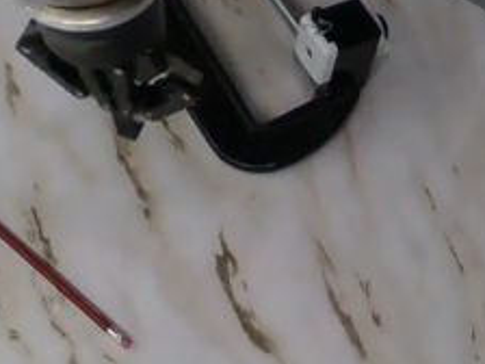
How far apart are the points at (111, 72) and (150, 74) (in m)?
0.023
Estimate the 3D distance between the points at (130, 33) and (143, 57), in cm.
3.7
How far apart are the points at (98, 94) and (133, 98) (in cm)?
2.8
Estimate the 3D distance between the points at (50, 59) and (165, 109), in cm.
8.0
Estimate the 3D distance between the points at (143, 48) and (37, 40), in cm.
9.3
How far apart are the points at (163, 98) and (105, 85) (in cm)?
4.2
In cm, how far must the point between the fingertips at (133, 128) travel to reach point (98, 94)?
5.7
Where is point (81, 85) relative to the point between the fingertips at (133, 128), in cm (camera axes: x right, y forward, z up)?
-2.7, -4.8, 2.8
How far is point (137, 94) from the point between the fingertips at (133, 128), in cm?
6.3
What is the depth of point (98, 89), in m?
0.635
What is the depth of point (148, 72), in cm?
60.6
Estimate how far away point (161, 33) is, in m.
0.588
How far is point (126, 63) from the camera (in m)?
0.603
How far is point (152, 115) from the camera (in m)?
0.647
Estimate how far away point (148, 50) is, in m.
0.588
